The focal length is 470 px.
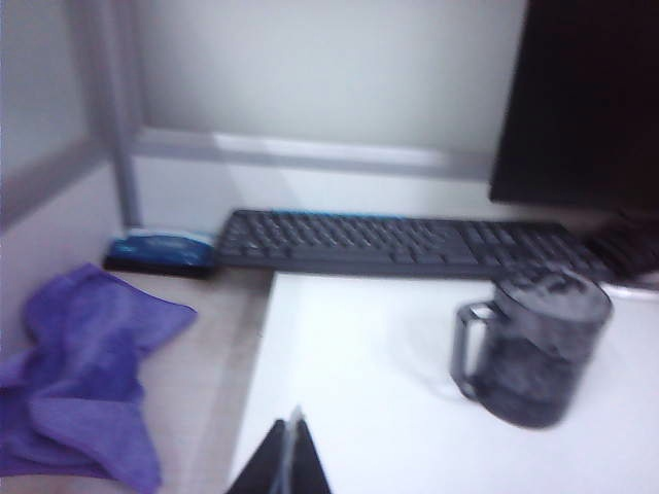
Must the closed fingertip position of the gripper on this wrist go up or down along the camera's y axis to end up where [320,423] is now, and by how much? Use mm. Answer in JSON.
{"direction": "down", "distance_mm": 88}

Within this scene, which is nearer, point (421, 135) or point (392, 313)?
point (392, 313)

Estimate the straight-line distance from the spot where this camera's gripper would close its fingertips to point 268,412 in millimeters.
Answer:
263

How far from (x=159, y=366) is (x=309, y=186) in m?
0.293

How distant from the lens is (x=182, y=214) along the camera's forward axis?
0.641m

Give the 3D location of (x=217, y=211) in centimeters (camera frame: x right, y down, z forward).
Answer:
(-16.5, -5.0, 63.9)

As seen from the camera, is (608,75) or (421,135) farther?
(421,135)

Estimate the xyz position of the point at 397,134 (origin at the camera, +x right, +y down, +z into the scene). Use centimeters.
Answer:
(7.8, -14.8, 60.9)

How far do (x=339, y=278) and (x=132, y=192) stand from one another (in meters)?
0.313

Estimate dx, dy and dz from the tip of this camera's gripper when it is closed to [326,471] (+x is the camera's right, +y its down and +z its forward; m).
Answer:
(0.002, 0.107, 0.208)

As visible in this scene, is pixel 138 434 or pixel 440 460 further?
pixel 138 434

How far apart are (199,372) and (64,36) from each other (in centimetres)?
37.0

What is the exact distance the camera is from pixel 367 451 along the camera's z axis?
0.318 metres

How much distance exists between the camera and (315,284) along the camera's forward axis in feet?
1.643

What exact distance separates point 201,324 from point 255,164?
0.220 meters

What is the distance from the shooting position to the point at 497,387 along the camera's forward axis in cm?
34.5

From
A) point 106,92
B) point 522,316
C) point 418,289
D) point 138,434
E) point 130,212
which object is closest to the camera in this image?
point 522,316

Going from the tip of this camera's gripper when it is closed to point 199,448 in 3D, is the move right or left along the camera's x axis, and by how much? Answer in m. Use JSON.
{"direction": "left", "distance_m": 0.102}

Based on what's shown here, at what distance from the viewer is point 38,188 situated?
1.470ft

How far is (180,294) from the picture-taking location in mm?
561

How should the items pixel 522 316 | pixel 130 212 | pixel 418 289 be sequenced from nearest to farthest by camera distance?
1. pixel 522 316
2. pixel 418 289
3. pixel 130 212

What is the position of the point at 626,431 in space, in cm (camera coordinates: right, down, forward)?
(21.4, 13.7, 34.8)

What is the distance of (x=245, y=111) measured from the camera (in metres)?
0.599

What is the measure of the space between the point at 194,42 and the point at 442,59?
0.979ft

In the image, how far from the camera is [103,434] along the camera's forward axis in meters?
0.338

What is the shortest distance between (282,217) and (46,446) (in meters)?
0.345

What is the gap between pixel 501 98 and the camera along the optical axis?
58.6 cm
